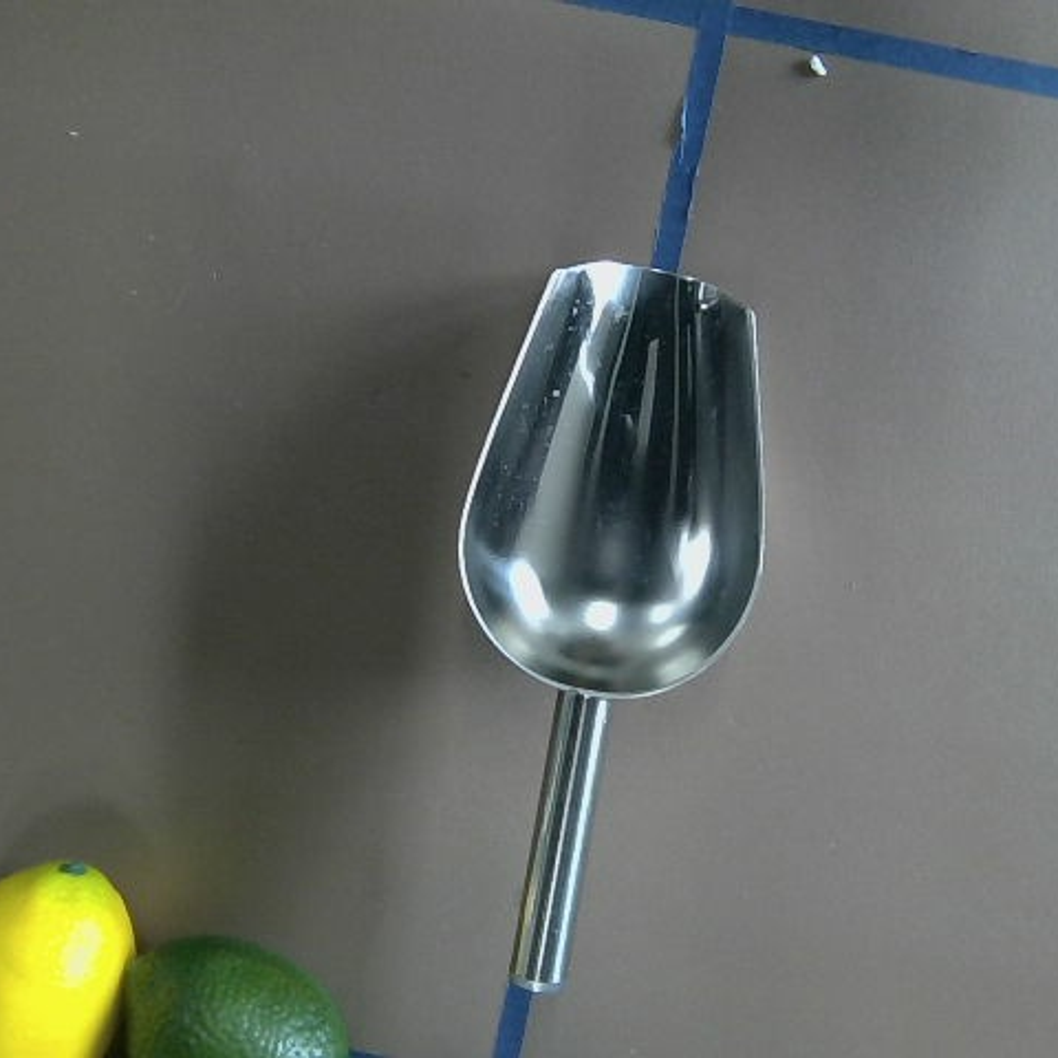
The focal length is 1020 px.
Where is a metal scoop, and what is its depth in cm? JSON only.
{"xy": [613, 508], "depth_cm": 33.9}
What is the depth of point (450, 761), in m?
0.377
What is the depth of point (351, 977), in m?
0.382
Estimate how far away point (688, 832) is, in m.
0.378
